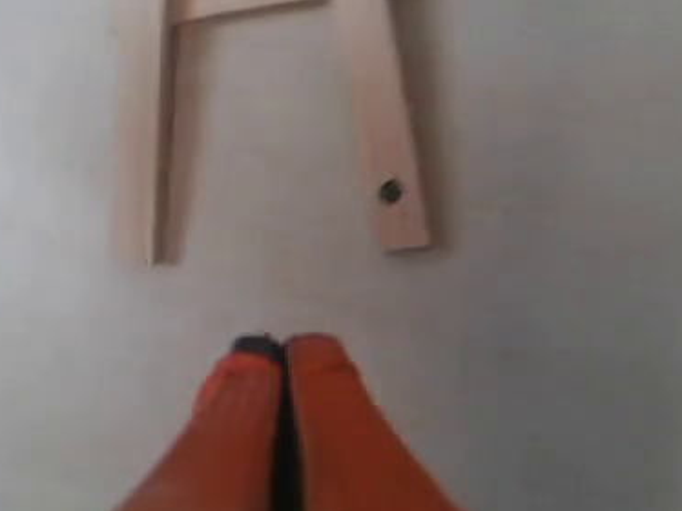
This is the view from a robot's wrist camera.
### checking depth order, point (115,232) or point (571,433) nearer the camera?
point (571,433)

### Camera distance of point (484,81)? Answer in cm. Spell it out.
twenty-seven centimetres

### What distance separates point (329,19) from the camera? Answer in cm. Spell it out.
twenty-eight centimetres

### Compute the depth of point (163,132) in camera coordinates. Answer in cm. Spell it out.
thirty centimetres

